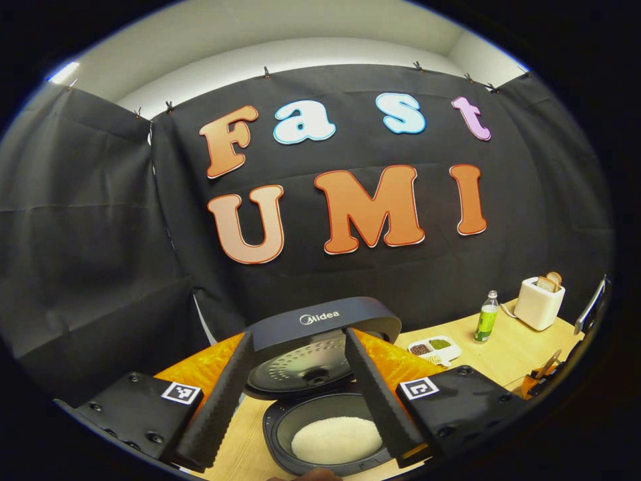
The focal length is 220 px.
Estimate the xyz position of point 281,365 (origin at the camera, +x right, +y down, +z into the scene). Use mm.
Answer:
(-43, 177, 221)

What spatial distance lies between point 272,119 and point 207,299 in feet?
3.257

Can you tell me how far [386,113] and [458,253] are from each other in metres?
0.709

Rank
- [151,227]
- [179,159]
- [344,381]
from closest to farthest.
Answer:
[344,381], [151,227], [179,159]

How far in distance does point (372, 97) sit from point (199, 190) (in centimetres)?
90.9

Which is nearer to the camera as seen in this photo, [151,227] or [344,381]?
[344,381]

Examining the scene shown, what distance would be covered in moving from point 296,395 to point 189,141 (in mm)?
1155

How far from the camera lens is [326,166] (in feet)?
2.476

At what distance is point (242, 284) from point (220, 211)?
37.2 cm

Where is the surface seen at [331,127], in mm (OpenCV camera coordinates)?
(58, -509, 746)

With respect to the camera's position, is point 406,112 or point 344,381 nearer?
point 344,381

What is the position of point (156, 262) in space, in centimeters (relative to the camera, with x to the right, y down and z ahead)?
(-66.2, 10.1, 67.9)

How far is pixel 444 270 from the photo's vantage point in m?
0.734

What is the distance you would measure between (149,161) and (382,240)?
1173mm

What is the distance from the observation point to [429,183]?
28.36 inches

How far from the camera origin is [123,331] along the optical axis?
38.9 centimetres

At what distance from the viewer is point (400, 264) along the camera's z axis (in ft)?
2.456

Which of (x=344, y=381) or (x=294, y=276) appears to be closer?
(x=344, y=381)

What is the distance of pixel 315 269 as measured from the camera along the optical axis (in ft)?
2.572

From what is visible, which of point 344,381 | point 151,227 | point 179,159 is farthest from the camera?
point 179,159

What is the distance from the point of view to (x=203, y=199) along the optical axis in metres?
0.818

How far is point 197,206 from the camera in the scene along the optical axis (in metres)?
0.844

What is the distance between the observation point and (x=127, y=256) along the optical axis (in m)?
0.525
